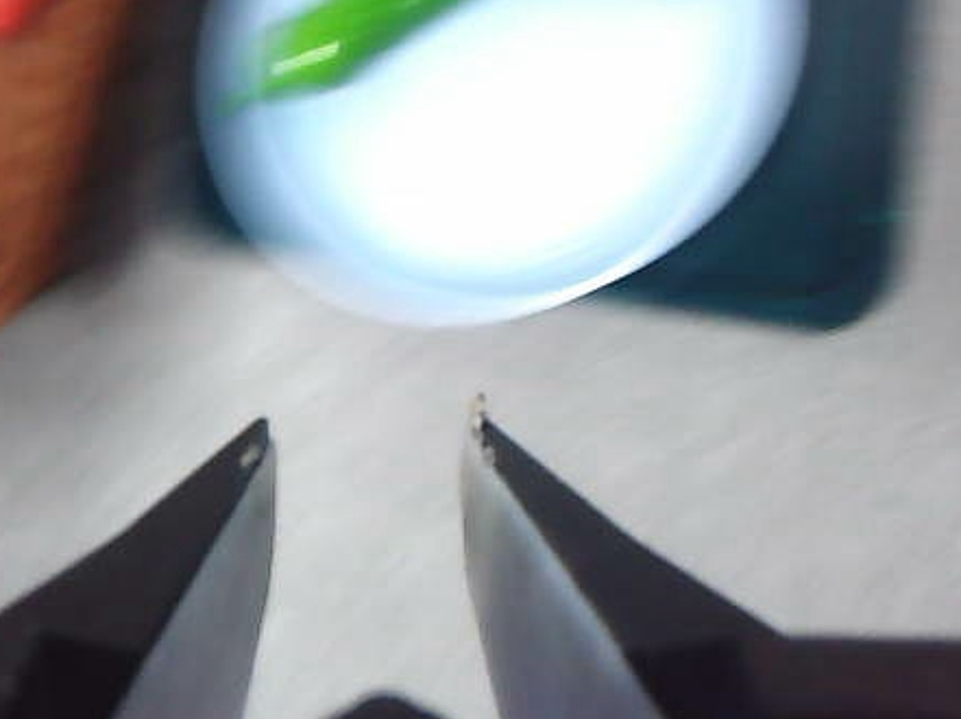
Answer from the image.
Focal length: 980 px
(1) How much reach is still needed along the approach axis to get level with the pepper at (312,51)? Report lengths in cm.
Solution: Close to 25.9 cm.
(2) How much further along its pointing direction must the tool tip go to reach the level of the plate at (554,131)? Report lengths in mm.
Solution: Estimated 235 mm.
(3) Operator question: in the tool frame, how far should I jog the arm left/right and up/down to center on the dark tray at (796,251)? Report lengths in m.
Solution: Shift 0.134 m to the right and 0.040 m down.
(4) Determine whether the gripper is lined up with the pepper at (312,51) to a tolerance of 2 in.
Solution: yes
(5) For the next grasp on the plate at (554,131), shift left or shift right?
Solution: Right, no doubt.
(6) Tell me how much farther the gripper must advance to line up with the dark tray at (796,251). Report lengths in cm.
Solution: 18.7 cm from the fingertips.
